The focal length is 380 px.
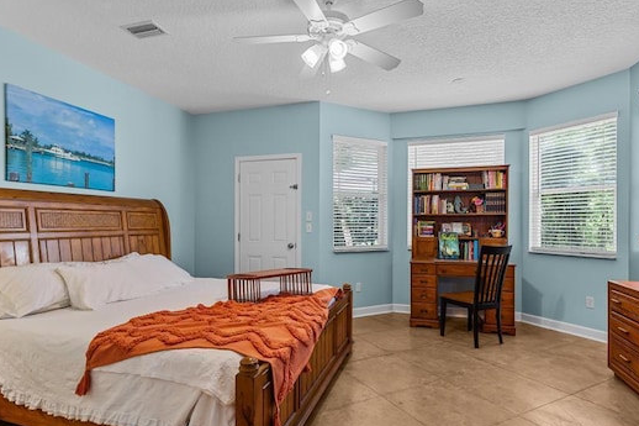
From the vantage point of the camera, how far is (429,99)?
4747 mm

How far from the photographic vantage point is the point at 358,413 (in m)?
2.47

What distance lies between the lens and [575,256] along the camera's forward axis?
4.29 m

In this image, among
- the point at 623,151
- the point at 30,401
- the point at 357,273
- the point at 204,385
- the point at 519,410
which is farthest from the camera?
the point at 357,273

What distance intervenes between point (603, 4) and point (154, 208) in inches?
172

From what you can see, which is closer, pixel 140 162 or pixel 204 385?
pixel 204 385

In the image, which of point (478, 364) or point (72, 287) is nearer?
point (72, 287)

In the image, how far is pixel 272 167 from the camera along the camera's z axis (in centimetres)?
492

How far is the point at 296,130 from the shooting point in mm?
4861

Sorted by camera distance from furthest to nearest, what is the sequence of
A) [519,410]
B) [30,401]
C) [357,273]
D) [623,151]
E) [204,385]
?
[357,273], [623,151], [519,410], [30,401], [204,385]

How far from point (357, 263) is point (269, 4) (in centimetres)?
332

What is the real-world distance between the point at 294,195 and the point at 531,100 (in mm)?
3181

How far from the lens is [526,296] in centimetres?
484

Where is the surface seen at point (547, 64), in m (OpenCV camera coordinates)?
(2.18, -1.41, 3.74)

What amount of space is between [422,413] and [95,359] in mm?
2024

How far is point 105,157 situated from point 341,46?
2.68 metres

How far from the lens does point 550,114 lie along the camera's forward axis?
457 cm

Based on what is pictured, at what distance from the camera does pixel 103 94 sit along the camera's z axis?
12.4 feet

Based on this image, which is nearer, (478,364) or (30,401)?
(30,401)

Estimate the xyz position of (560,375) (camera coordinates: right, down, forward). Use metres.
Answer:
(2.00, 1.36, 3.13)

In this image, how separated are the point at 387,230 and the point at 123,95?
3.62 metres

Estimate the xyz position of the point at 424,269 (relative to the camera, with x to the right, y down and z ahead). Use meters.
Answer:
(1.28, 0.70, 4.61)

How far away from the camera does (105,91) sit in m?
3.80
